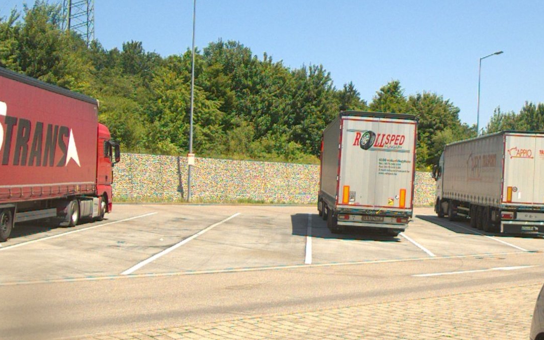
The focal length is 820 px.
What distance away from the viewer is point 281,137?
190 ft

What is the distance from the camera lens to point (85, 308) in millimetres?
10789

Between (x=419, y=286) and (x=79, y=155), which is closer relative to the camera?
(x=419, y=286)

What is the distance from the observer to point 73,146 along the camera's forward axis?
2581 centimetres

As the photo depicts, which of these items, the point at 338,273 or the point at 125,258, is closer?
the point at 338,273

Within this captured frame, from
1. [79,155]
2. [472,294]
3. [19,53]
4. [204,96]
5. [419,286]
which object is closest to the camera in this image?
[472,294]

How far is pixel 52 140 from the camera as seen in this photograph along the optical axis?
23851 millimetres

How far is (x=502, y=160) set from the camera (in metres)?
31.4

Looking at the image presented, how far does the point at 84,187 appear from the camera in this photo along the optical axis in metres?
27.1

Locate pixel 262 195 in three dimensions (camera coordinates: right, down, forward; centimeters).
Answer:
(-62, 155, 5280)

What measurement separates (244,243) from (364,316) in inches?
554

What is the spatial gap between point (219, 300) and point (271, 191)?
41.9 meters

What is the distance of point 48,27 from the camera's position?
154 feet

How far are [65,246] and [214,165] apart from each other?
30.4m

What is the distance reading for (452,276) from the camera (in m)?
15.7

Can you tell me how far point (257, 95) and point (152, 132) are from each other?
33.4ft

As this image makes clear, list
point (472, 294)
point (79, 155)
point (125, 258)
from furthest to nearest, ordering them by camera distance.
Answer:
point (79, 155) > point (125, 258) > point (472, 294)

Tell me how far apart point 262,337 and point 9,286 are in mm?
6995

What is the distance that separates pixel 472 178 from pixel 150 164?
19213 mm

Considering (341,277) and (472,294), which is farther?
(341,277)

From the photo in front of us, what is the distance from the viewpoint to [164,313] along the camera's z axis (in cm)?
1021

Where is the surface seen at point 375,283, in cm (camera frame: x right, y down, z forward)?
(183, 191, 1429)

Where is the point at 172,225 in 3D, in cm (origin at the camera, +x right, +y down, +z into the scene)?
(-357, 190, 2972)
